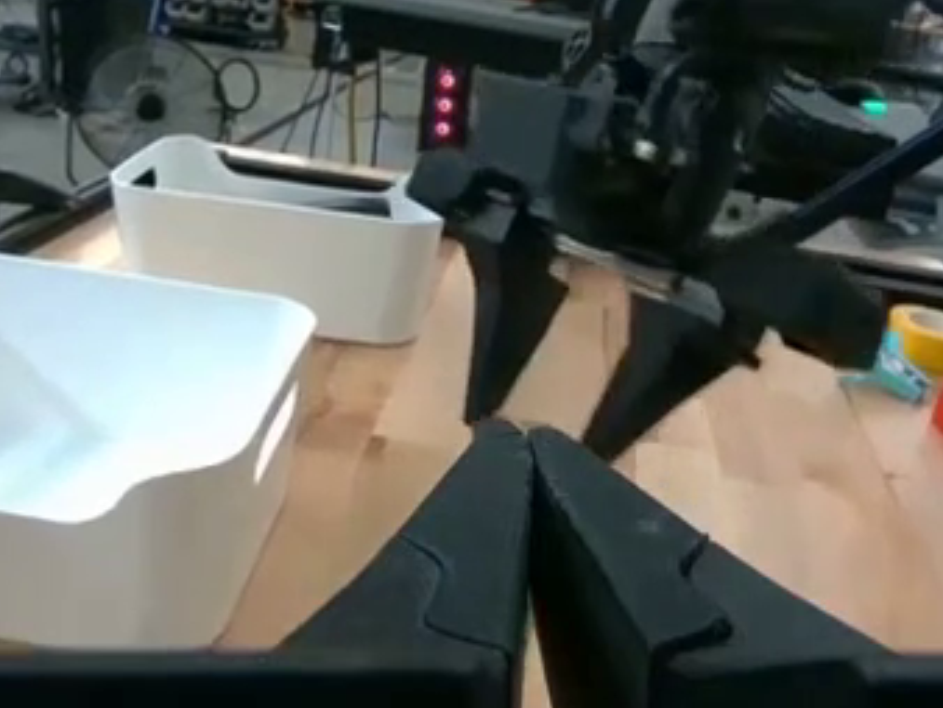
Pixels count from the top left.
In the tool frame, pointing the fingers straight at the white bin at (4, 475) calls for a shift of 19.4 cm left and 13.8 cm down.
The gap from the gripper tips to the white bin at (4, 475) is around 33.1 cm.
